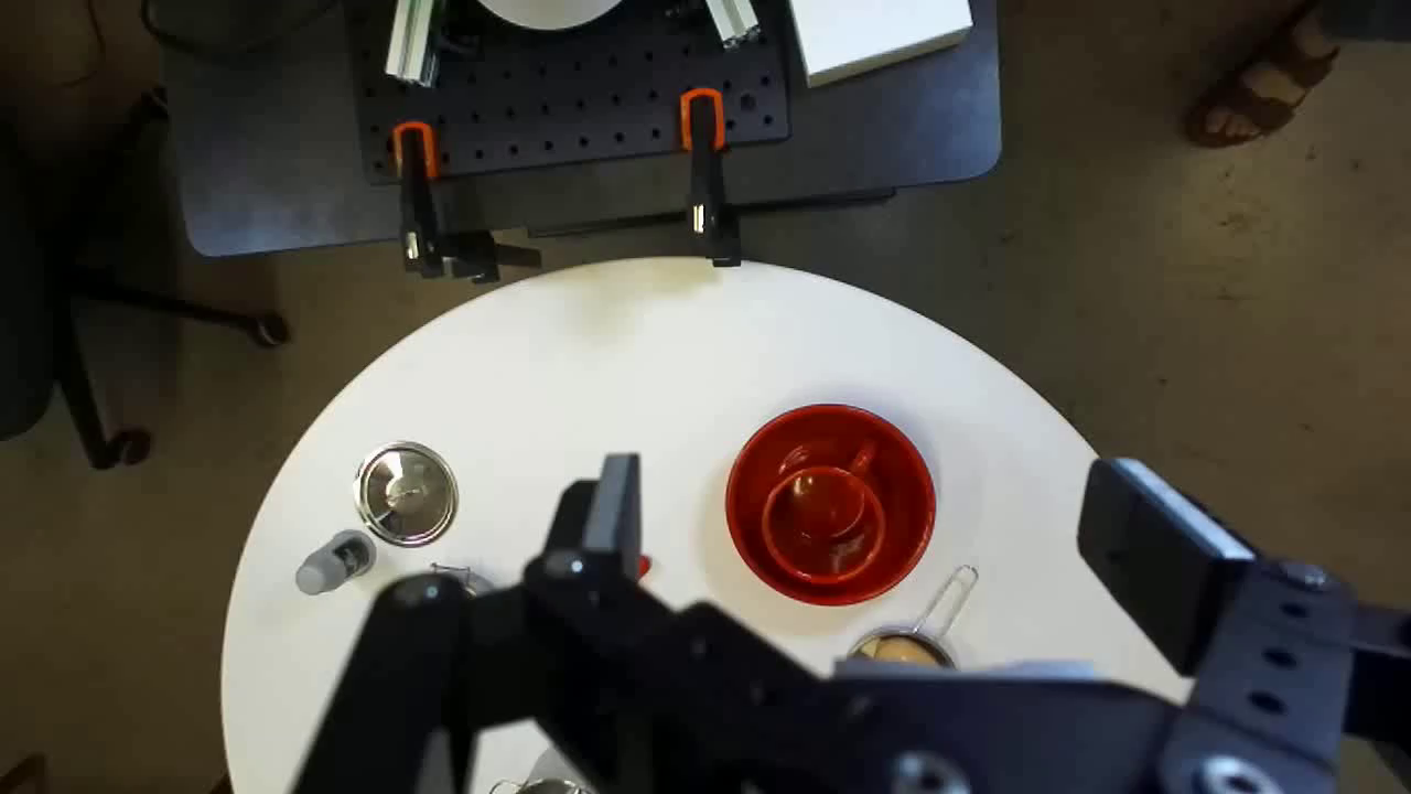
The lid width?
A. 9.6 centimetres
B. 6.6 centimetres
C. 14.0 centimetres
A
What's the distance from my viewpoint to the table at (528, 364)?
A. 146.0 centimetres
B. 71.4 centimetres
B
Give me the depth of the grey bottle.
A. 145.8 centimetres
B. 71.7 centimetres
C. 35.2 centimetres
B
